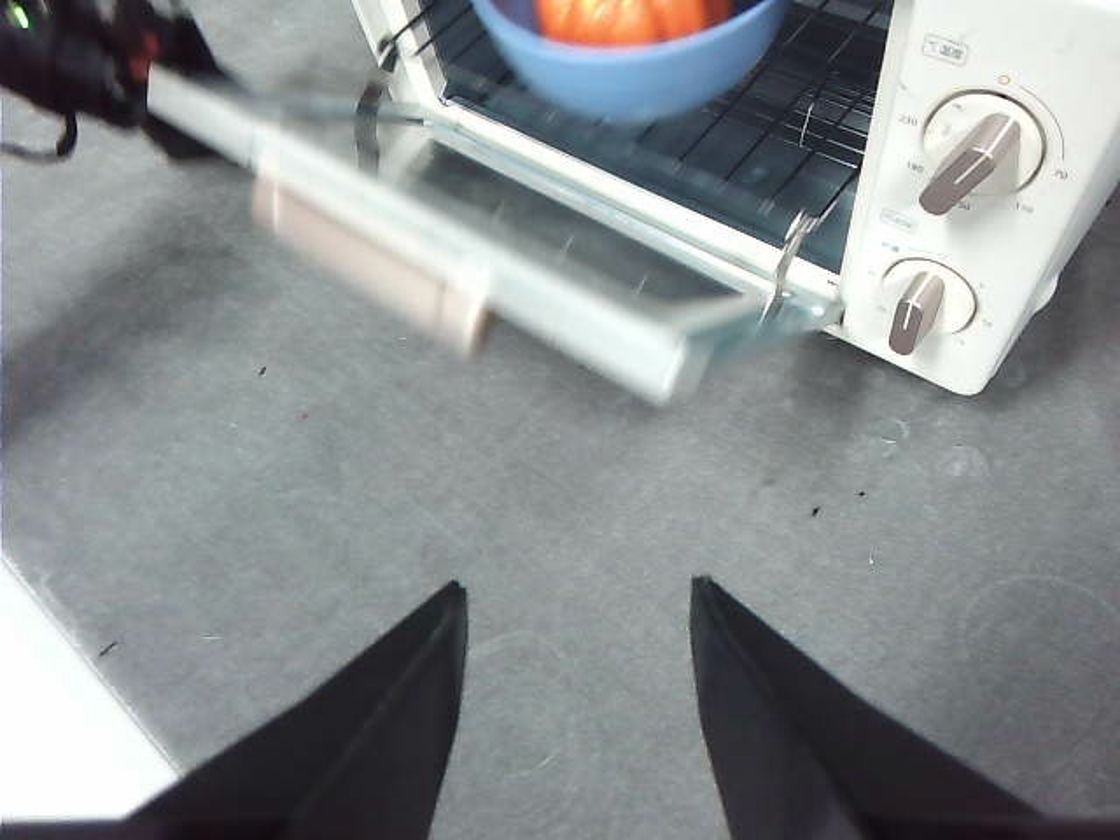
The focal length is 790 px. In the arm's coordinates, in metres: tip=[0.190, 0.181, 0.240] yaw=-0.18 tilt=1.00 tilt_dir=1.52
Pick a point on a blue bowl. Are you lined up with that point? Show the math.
Blue bowl: pixel (630, 67)
Where the gripper would land if lowered vertically: (684, 824)
Error right in the picture ≈ 0.011 m (measured in the arm's xy plane; from this camera angle, the point appears left of the landing spot)
Error up in the picture ≈ 0.211 m
Picture right, in the arm's axes = (cos(yaw), sin(yaw)) = (cos(-0.18), sin(-0.18)) = (0.984, -0.179)
Picture up, in the arm's axes = (-sin(yaw), cos(yaw)) = (0.179, 0.984)
Move = error right × picture right + error up × picture up = 0.011 × (0.984, -0.179) + 0.211 × (0.179, 0.984) = (0.049, 0.206) m
New position = tip + move = (0.190, 0.181) + (0.049, 0.206) = (0.239, 0.387) m
Distance to move = √(0.049² + 0.206²) = 0.212 m
Lined up (within 0.02 m)? 0.212 ≥ 0.02, so no
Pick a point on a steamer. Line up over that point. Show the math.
Steamer: pixel (1031, 265)
Where the gripper would land if lowered vertically: (684, 824)
Error right in the picture ≈ 0.136 m
Error up in the picture ≈ 0.150 m
Picture right, in the arm's axes = (cos(yaw), sin(yaw)) = (cos(-0.18), sin(-0.18)) = (0.984, -0.179)
Picture up, in the arm's axes = (-sin(yaw), cos(yaw)) = (0.179, 0.984)
Move = error right × picture right + error up × picture up = 0.136 × (0.984, -0.179) + 0.150 × (0.179, 0.984) = (0.161, 0.123) m
New position = tip + move = (0.190, 0.181) + (0.161, 0.123) = (0.351, 0.304) m
Distance to move = √(0.161² + 0.123²) = 0.203 m
Lined up already (within 0.02 m)? 0.203 ≥ 0.02, so no
